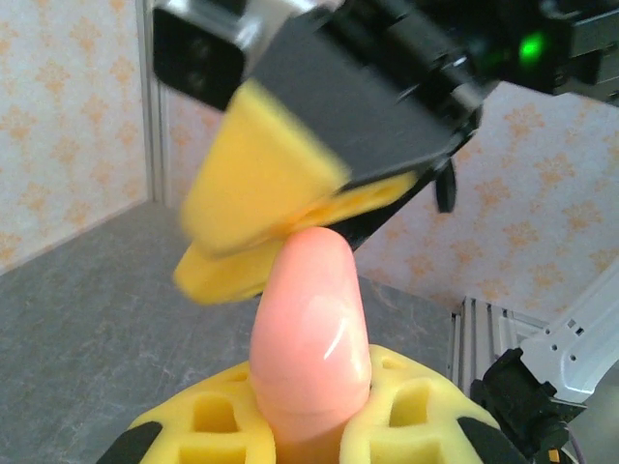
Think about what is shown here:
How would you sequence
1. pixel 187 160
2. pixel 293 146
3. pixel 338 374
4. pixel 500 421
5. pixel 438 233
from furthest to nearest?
pixel 187 160 → pixel 438 233 → pixel 500 421 → pixel 293 146 → pixel 338 374

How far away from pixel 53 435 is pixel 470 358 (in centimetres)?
57.7

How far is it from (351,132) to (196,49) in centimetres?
10.2

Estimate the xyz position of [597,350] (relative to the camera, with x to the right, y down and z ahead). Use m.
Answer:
(0.274, 0.110, 0.353)

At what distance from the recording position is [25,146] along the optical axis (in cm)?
59.6

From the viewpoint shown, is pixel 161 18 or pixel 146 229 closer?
pixel 161 18

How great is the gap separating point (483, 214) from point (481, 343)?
0.736 ft

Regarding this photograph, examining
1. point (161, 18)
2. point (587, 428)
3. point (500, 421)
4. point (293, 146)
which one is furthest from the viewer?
point (587, 428)

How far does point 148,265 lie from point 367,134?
669 millimetres

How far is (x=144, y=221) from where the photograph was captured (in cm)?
80.2

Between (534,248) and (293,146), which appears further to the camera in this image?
(534,248)

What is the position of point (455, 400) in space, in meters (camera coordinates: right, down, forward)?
(0.026, 0.029, 0.066)

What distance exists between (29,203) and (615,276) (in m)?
0.809

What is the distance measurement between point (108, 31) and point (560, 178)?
806 mm

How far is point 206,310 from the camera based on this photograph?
0.611 meters

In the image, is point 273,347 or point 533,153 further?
point 533,153

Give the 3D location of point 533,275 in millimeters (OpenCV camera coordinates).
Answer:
(416, 78, 687)

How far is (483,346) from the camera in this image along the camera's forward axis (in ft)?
2.087

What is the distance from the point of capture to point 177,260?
0.709 metres

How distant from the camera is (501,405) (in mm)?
411

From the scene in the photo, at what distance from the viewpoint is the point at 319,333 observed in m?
0.063

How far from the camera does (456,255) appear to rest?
2.375ft

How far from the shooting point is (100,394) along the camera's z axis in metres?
0.461
